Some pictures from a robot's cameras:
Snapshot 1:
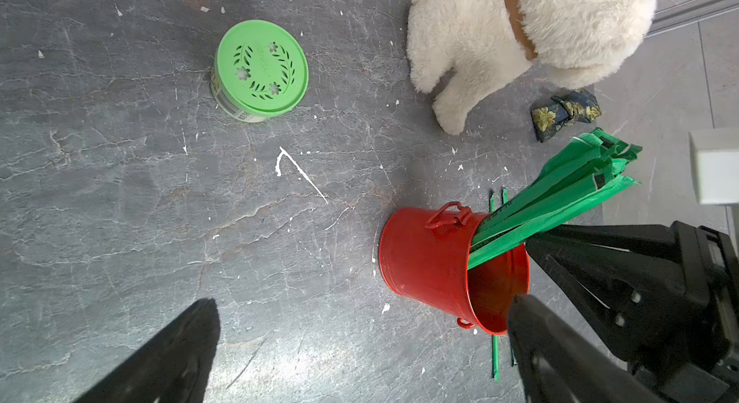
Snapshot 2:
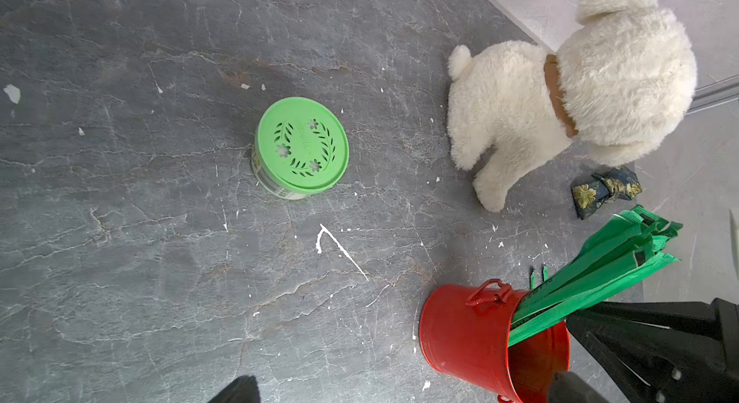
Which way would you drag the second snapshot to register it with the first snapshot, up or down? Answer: up
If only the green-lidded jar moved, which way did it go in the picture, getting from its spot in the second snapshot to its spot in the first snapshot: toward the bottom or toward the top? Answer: toward the top
